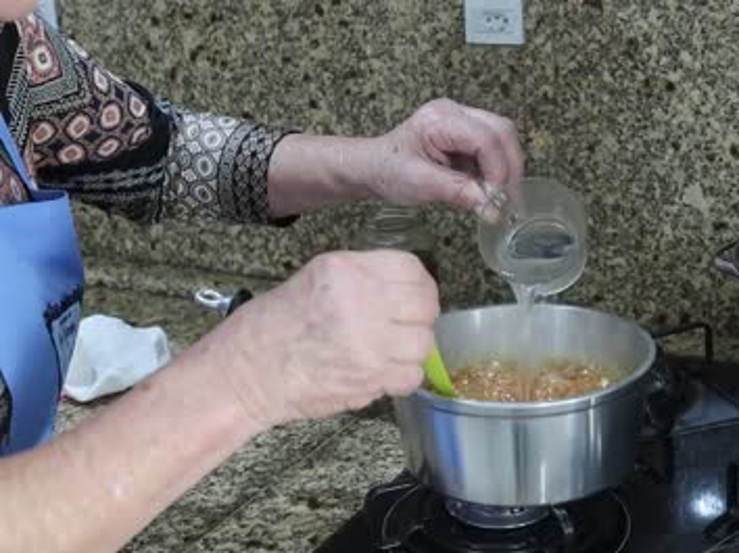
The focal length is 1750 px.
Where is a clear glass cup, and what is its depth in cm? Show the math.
Position in the image: (537, 236)
Endpoints: (531, 178), (541, 295)
Apparent size = sqrt((541 - 531)^2 + (295 - 178)^2) = 117 px
Real size ≈ 9.2 cm
Depth = focal length * real size / apparent size = 1750 * 9.2 / 117 = 137.6 cm
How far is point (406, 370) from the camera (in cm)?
107.2
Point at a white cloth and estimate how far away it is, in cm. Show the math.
Position in the image: (113, 357)
Endpoints: (67, 376), (165, 334)
Apparent size = sqrt((165 - 67)^2 + (376 - 334)^2) = 107 px
Real size ≈ 9.2 cm
Depth = focal length * real size / apparent size = 1750 * 9.2 / 107 = 150.5 cm
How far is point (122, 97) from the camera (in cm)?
135.5
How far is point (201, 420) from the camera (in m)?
1.040
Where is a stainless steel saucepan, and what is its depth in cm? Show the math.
Position in the image: (525, 428)
Endpoints: (199, 299), (641, 416)
Apparent size = sqrt((641 - 199)^2 + (416 - 299)^2) = 457 px
Real size ≈ 31.1 cm
Depth = focal length * real size / apparent size = 1750 * 31.1 / 457 = 119.1 cm
